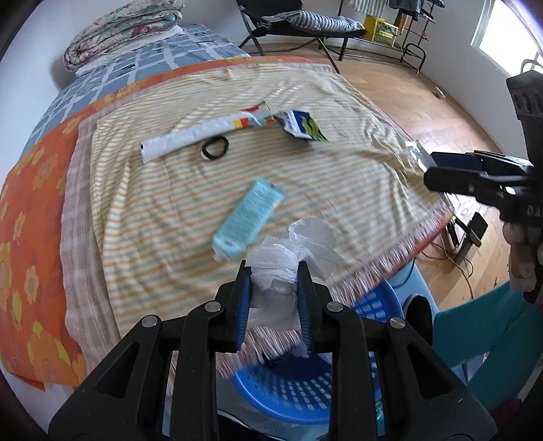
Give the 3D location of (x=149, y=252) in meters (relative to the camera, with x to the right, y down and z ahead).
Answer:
(-0.130, 0.041, 0.193)

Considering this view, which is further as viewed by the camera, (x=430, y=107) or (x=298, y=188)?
(x=430, y=107)

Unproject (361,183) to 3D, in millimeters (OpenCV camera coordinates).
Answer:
(124, -43, 270)

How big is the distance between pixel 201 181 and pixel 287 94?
10.24 inches

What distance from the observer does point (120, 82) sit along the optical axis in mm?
466

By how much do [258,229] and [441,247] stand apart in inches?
29.76

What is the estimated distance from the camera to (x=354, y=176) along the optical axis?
0.273 metres

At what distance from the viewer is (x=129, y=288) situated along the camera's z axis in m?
0.171

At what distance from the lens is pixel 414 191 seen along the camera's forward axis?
28.9cm

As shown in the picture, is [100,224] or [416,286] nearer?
[100,224]

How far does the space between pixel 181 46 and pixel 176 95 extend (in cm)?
60.7

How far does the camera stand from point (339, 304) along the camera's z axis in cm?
7.6

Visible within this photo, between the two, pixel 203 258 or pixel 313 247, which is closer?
pixel 313 247

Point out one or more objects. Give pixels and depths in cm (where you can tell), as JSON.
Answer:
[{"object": "torn packet", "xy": [300, 126], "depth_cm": 29.0}, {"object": "blanket", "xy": [238, 190], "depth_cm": 24.2}, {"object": "black ring", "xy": [214, 148]}, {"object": "long wrapper", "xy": [204, 132], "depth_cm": 26.3}, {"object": "blue carton", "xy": [246, 217], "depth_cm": 21.7}]

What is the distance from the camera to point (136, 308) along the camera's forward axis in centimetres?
16.4

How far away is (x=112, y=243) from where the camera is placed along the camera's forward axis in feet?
0.611

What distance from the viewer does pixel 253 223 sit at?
214mm

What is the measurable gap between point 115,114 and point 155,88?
4.13 inches
